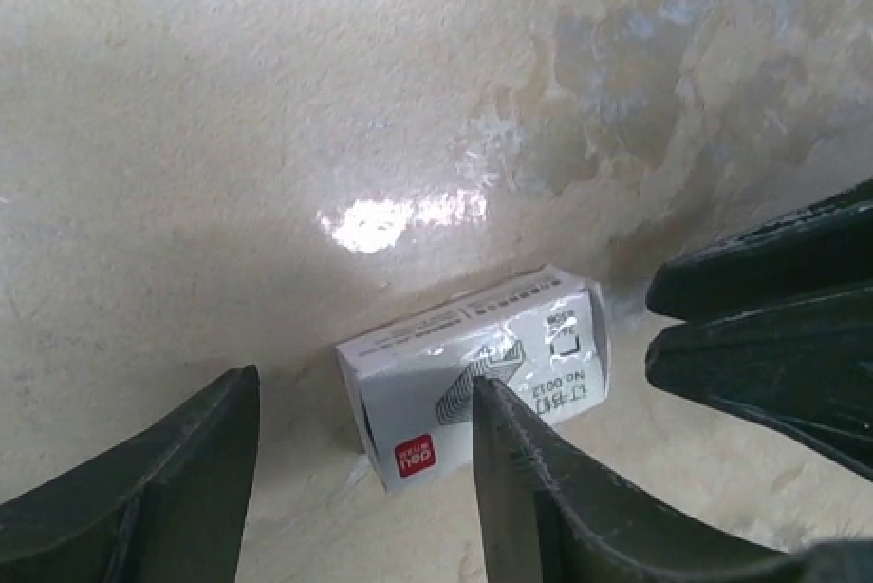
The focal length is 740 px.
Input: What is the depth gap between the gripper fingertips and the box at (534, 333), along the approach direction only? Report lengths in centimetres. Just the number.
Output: 1.3
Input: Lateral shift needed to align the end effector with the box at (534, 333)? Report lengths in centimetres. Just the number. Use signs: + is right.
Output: +3.6
